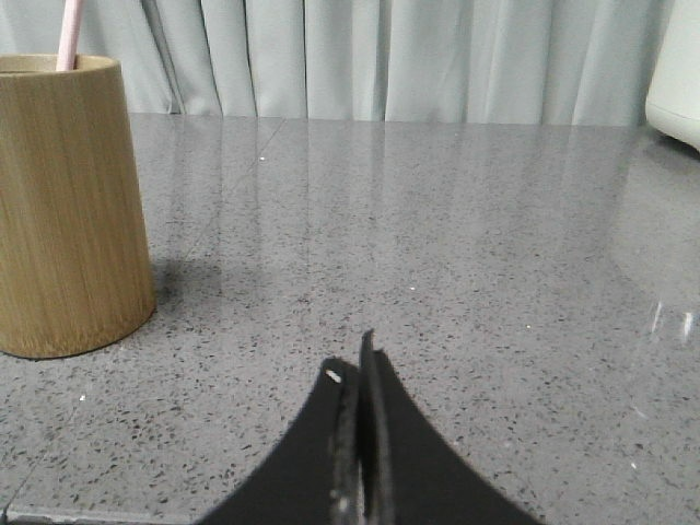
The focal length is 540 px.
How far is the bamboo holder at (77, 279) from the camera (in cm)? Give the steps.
Actual size ≈ 14.8 cm
Edges: (77, 57), (77, 352)
Apparent size = 352 − 57 = 295 px
Depth = focal length × actual size ÷ apparent size = 540 × 14.8 ÷ 295 = 27.1 cm
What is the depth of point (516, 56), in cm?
68.7
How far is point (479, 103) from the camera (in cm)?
72.5
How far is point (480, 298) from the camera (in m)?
0.316
